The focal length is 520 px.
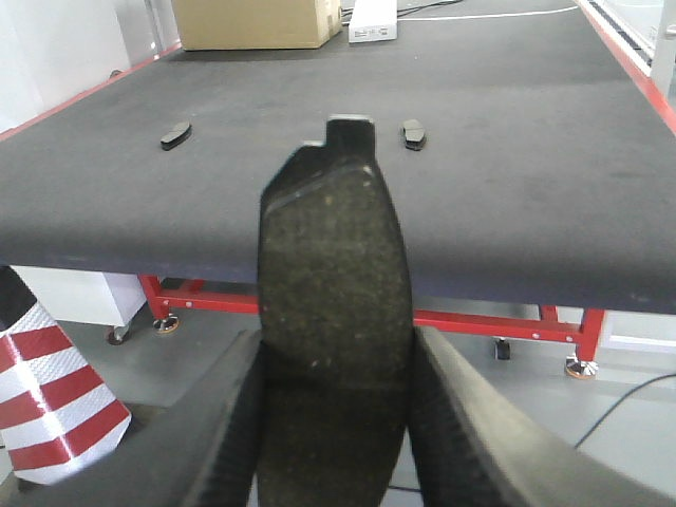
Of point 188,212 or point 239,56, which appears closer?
point 188,212

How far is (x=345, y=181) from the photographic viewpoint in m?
0.113

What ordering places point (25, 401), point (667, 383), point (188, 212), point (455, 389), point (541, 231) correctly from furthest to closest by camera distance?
point (667, 383) → point (25, 401) → point (188, 212) → point (541, 231) → point (455, 389)

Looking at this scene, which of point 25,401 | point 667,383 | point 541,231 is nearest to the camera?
point 541,231

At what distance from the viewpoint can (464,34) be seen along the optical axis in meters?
1.518

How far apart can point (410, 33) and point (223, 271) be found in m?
1.163

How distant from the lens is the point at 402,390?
120 millimetres

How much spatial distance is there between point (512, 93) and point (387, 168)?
0.398 m

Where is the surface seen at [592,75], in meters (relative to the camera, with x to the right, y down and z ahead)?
(0.529, -0.334, 1.090)

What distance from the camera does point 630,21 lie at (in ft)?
4.569

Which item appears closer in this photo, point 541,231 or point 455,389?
point 455,389

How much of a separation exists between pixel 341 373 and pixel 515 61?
1269mm

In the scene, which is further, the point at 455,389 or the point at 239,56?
the point at 239,56

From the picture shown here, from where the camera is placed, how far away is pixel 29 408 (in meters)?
1.132

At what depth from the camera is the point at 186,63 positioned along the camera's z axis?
153.8 centimetres

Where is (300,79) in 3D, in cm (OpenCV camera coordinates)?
(-8.9, -38.2, 127.3)

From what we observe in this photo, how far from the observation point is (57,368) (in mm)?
1150

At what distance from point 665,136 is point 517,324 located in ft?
2.702

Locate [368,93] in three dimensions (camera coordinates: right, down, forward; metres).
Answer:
(0.068, -0.311, 1.137)

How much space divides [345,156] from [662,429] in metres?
1.617

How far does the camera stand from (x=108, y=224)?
77.5 centimetres

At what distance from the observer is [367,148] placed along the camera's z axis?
4.51 inches
